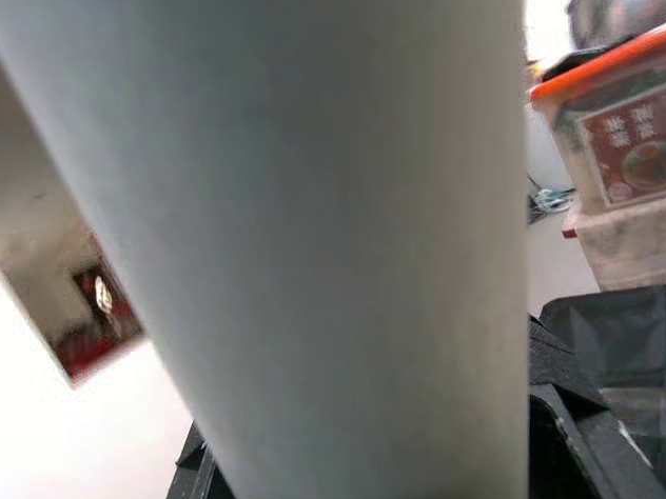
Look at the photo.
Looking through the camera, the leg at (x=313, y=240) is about 46 millimeters away.
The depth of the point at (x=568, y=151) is 845 millimeters.
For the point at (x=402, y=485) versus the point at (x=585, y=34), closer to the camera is the point at (x=402, y=485).
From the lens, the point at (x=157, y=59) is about 40 millimeters away.
